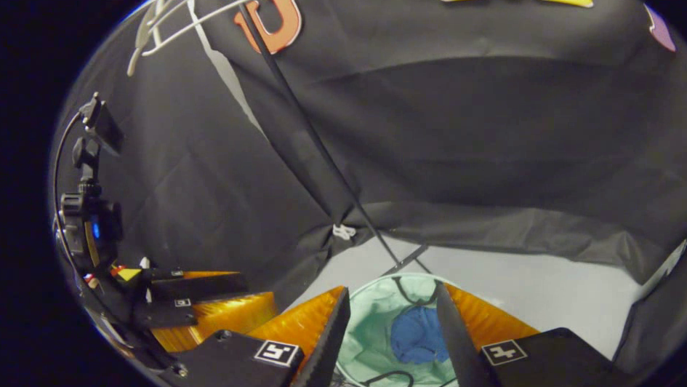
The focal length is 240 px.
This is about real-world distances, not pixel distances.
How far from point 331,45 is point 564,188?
825mm

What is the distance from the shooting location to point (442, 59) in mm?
391

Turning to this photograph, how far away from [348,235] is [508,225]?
2.074ft

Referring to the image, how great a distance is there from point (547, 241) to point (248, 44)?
1289 mm

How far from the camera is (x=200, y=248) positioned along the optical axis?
3.042 ft

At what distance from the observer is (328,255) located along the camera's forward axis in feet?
3.217

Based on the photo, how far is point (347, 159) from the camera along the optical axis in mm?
829

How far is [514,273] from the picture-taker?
0.577 m

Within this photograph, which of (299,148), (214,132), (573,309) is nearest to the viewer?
(573,309)

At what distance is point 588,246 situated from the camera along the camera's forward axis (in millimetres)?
442

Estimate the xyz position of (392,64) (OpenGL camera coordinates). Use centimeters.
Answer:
(9.8, 34.5, -46.0)

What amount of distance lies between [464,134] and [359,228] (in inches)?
24.35

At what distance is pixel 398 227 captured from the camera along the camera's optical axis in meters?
0.858

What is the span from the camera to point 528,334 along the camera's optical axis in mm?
60

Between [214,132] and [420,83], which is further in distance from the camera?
[214,132]

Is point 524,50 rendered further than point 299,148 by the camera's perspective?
No

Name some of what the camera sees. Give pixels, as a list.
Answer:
- hamper [369, 331]
- blue clothes [416, 334]

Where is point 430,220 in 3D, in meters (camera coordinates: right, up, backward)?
(0.320, -0.116, -0.812)
